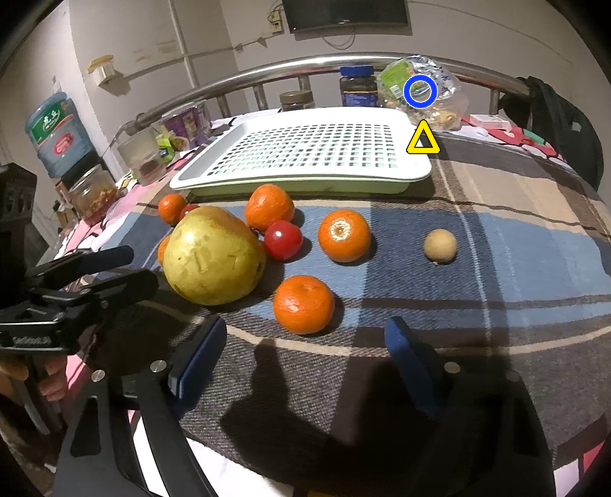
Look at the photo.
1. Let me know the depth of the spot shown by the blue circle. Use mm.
312
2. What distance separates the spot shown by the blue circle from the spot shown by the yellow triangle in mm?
99
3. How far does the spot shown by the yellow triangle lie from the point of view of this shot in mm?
322
